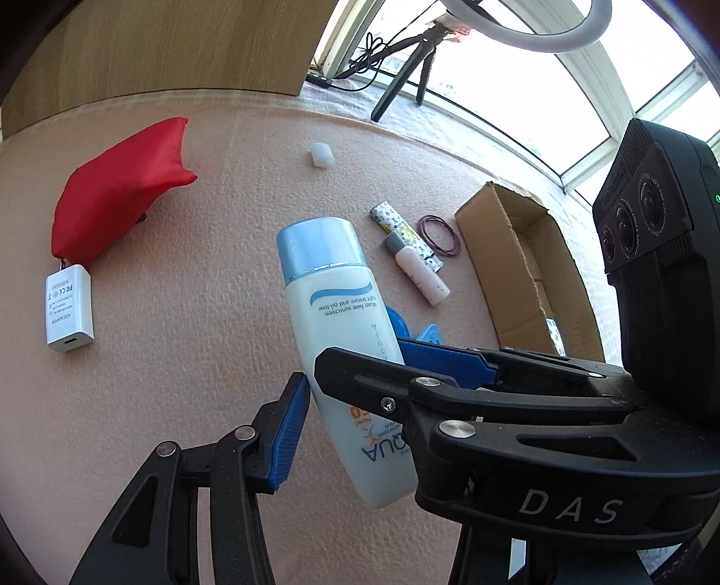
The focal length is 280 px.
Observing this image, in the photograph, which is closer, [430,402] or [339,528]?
[430,402]

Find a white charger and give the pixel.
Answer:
(67,306)

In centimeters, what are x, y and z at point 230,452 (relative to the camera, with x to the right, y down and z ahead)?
(-3.7, 4.2, 6.4)

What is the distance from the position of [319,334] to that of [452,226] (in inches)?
9.87

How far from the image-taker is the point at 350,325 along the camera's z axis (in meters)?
0.108

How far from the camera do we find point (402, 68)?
30.5 cm

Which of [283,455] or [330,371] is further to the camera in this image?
[330,371]

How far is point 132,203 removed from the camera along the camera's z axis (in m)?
0.128

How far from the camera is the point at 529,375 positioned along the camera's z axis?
0.315ft

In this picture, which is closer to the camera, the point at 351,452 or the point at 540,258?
the point at 351,452

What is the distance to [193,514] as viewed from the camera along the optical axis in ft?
0.169

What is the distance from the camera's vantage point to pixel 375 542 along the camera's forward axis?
0.141 m

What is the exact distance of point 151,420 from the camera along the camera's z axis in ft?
0.400

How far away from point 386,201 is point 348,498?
0.263 metres

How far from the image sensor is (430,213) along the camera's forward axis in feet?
0.970

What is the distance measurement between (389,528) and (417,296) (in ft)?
0.624

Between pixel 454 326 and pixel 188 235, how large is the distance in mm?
234

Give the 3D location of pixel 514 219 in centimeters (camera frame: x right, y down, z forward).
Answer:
(21.6, -11.8, 33.9)
